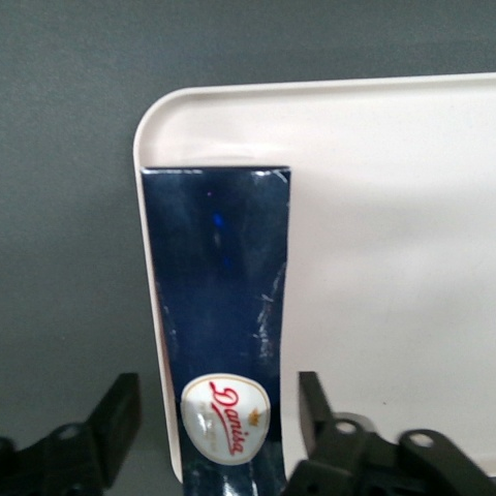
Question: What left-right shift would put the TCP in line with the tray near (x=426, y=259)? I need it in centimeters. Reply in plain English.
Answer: Seen from the wrist camera, the tray near (x=426, y=259) is offset from the fingertips by 11.4 cm to the right.

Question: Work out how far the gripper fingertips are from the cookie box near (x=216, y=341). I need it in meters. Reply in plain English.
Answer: Measured at the fingertips, my distance to the cookie box near (x=216, y=341) is 0.019 m.

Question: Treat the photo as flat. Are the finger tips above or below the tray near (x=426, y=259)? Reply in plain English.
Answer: In the photo, the finger tips are below the tray near (x=426, y=259).

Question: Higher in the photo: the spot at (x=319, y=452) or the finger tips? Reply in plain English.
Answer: The finger tips are higher in the photo.

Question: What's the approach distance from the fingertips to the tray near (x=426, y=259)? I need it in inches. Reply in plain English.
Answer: Looking down the gripper's axis, the fingertips are behind the tray near (x=426, y=259) by 2.6 in.

